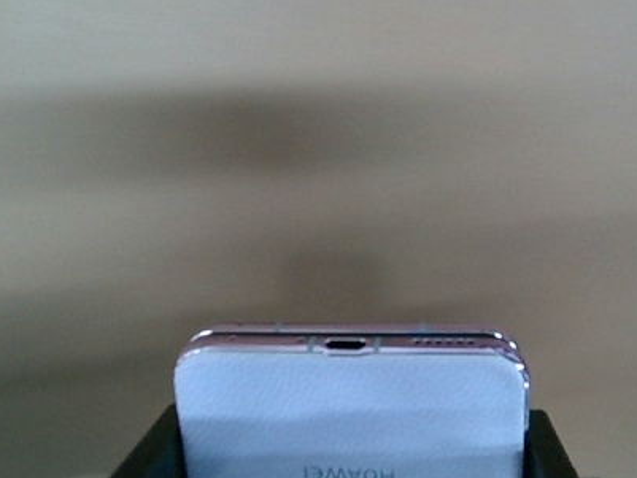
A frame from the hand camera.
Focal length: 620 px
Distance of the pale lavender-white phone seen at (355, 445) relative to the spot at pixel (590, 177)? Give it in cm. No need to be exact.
~17 centimeters
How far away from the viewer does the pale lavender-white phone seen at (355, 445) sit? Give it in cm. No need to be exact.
~13 centimeters
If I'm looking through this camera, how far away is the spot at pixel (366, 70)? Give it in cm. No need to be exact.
~22 centimeters
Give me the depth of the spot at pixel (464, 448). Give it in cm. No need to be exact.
~13 centimeters
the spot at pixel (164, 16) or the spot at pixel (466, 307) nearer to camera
The spot at pixel (164, 16)
